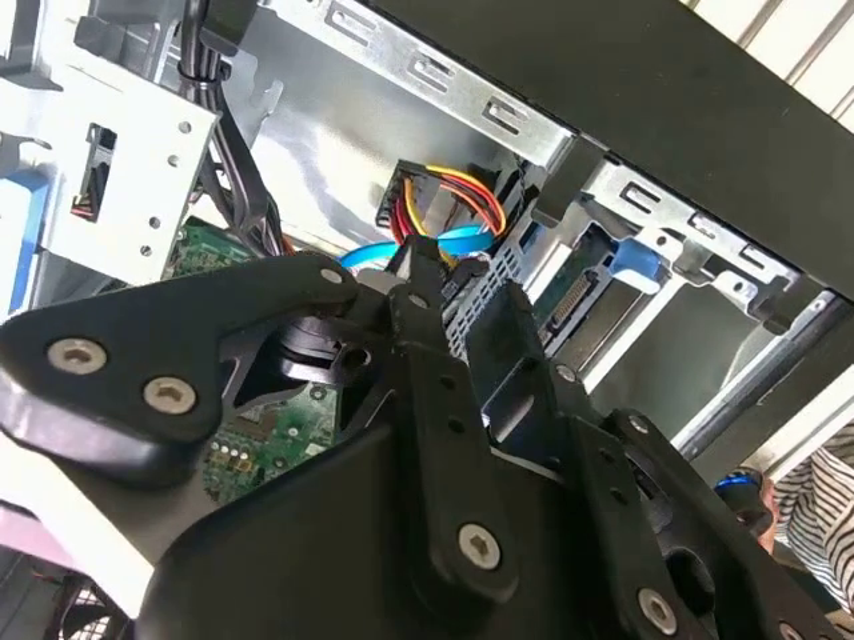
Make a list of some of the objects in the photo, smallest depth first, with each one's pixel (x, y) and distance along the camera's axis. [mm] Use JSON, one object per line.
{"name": "metal drive bracket", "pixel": [351, 28], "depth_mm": 125}
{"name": "metal drive bracket", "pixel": [163, 140], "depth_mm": 141}
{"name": "metal drive bracket", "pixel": [621, 190], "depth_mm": 149}
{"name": "blue plastic latch", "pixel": [635, 264], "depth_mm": 170}
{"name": "black cable bundle", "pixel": [247, 207], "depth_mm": 197}
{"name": "blue cable", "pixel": [462, 240], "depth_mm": 226}
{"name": "green circuit board", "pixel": [252, 448], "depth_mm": 391}

